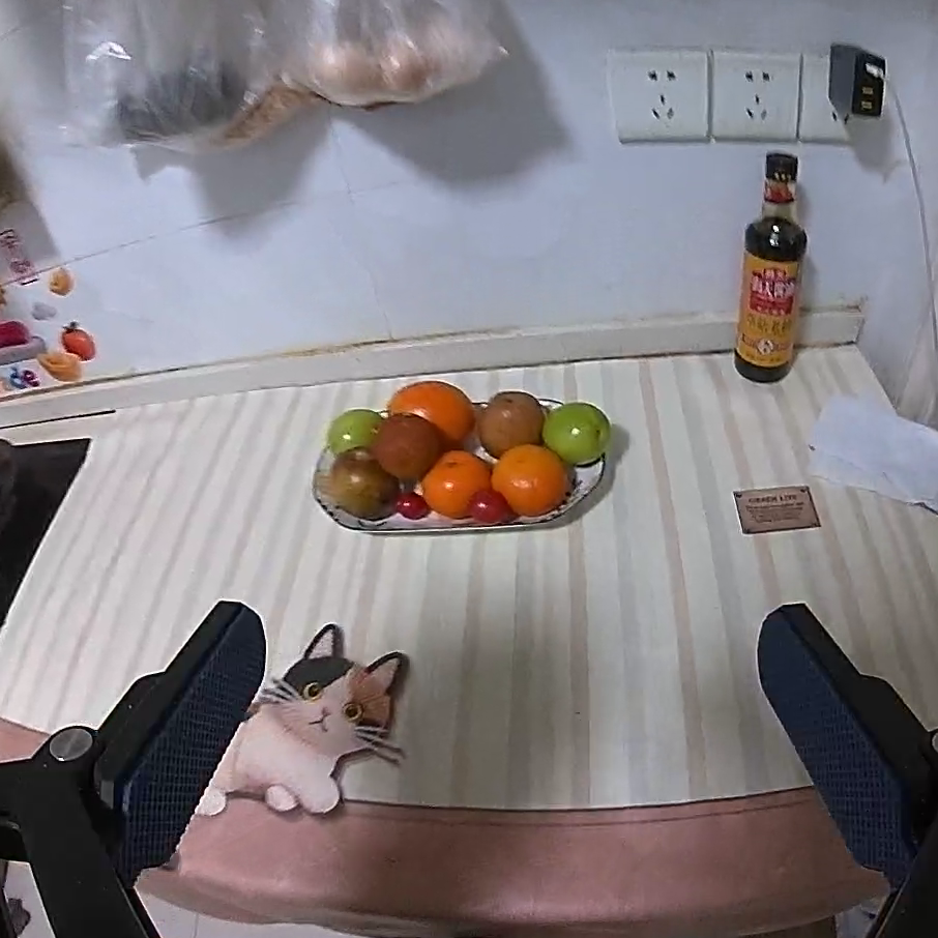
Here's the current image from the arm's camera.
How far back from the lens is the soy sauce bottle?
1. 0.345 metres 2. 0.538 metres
2
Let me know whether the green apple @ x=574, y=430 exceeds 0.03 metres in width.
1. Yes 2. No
1
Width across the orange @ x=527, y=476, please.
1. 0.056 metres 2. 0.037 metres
1
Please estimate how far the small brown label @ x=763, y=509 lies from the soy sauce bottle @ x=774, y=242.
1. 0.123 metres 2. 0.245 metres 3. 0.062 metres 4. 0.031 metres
2
